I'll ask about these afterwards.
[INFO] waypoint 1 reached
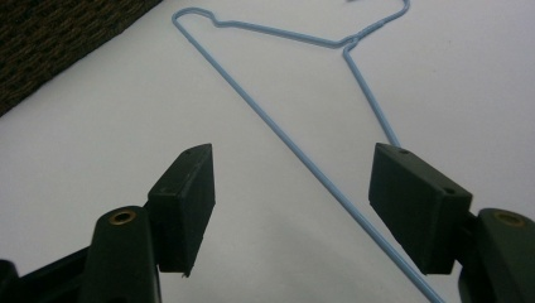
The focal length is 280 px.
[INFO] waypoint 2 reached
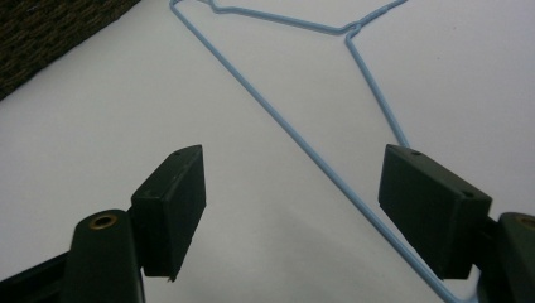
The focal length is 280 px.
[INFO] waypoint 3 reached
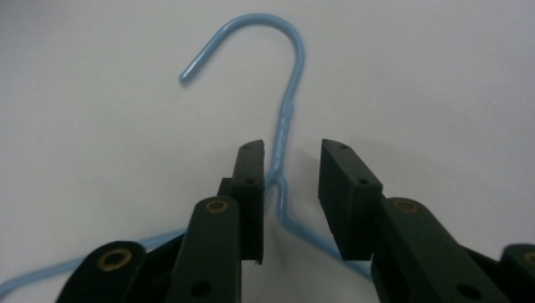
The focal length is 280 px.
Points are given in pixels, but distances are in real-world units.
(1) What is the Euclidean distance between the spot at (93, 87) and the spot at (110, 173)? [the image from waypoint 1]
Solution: 124 mm
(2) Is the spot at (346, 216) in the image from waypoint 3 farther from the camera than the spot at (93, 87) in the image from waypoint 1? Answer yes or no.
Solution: no
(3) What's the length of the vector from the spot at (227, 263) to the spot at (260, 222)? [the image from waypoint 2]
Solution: 33 mm
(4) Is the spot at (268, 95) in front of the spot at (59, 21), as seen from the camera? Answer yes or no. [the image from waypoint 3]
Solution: yes
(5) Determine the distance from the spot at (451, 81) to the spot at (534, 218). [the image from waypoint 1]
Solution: 112 mm
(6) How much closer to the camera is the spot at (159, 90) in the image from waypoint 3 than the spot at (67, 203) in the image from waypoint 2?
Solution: 79 mm
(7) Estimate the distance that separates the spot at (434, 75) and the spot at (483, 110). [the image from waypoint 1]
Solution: 46 mm
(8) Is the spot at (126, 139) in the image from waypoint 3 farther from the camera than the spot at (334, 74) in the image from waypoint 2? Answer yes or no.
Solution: no
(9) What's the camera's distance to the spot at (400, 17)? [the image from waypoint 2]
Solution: 252 mm
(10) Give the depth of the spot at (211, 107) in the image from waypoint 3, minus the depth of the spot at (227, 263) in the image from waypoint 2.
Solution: -40 mm
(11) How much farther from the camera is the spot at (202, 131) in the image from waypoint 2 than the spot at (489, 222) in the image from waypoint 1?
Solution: 169 mm
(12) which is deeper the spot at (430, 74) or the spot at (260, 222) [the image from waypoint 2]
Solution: the spot at (430, 74)
